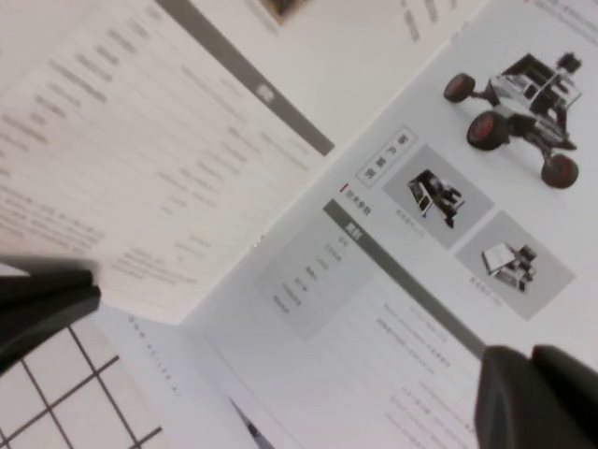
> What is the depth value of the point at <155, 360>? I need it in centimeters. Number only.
32.7
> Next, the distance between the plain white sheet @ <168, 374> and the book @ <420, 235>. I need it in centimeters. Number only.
16.1
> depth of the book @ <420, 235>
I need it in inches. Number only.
11.1
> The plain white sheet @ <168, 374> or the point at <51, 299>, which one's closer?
point at <51, 299>
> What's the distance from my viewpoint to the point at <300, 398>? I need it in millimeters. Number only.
296
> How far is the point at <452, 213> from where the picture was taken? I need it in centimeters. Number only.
27.9
